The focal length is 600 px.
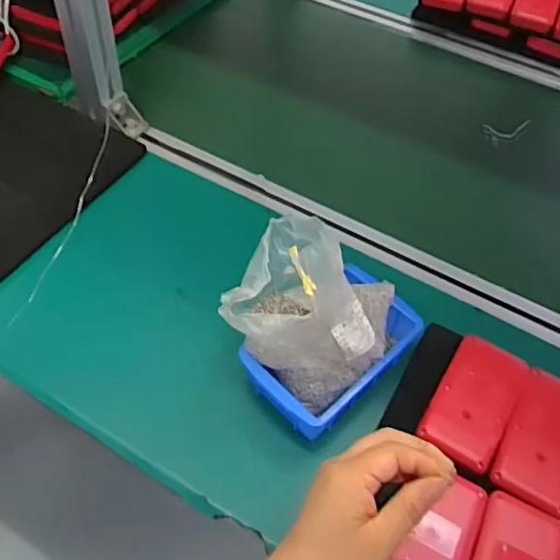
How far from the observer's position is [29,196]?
0.67 metres

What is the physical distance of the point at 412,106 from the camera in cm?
101.2

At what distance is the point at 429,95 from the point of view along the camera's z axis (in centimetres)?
99.9

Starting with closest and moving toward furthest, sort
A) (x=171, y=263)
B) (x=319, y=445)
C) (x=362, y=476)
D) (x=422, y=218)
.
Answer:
(x=362, y=476) < (x=319, y=445) < (x=171, y=263) < (x=422, y=218)

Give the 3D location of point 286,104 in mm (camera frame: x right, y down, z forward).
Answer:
(11, -320, 1084)

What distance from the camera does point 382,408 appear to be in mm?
550

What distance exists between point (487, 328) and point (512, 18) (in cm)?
54.2

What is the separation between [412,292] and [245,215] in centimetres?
20.6

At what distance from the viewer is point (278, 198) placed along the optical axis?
0.69m

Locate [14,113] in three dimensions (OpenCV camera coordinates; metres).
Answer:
(-0.335, -0.210, 0.749)

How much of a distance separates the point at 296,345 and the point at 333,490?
16.3 centimetres

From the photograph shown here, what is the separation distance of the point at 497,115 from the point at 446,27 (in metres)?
0.17

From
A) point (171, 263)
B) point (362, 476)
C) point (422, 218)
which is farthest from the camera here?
point (422, 218)

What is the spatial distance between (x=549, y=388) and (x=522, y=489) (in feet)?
0.31

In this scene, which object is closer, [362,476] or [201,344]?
[362,476]

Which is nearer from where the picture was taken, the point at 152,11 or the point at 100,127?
the point at 100,127

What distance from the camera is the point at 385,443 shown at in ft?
1.27

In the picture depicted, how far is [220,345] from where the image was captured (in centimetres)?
61.6

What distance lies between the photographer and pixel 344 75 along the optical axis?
1.03m

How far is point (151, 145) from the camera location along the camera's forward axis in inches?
28.80

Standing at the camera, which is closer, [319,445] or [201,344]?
[319,445]

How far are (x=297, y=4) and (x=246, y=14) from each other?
9.4cm

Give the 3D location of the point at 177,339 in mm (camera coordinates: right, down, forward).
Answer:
(-106, 62, 627)
